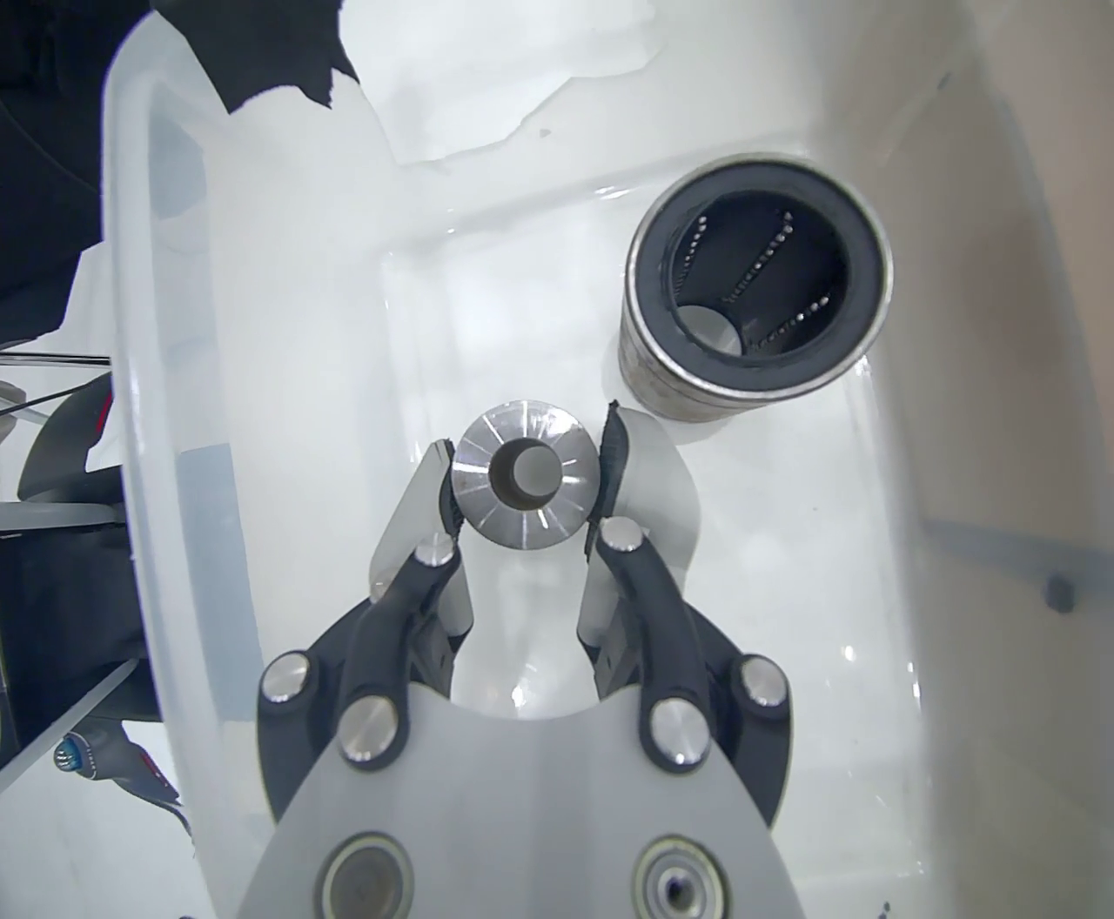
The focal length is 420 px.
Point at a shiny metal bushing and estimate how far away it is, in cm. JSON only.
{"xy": [760, 269], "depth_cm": 10.4}
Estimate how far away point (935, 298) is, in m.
0.108
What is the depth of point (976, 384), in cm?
9.9
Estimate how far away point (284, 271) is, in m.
0.125
